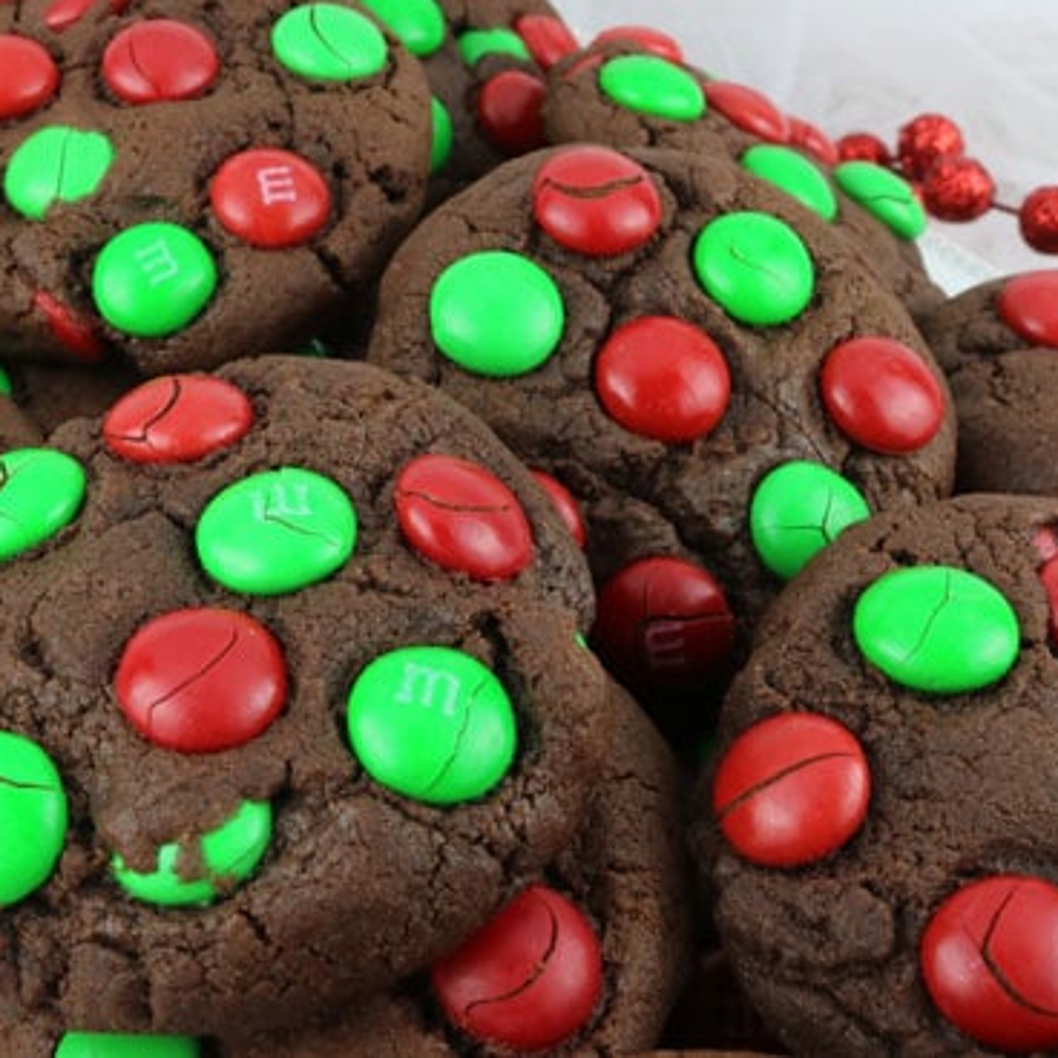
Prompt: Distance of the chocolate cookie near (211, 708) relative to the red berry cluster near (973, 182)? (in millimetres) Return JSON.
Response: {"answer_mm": 166}

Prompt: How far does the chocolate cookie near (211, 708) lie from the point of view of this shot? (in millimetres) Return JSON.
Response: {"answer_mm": 209}

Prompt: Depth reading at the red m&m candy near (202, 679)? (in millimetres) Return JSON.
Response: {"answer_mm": 210}

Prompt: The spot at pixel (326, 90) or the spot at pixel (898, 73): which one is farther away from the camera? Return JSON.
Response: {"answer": "spot at pixel (898, 73)"}

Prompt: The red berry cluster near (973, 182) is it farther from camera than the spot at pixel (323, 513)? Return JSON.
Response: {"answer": true}

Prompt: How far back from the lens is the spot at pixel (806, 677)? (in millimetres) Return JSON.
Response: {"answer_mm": 225}

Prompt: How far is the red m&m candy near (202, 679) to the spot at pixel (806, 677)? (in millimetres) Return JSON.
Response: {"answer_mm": 52}

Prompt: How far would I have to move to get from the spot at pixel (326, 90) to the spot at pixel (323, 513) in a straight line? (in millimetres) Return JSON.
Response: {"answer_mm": 60}

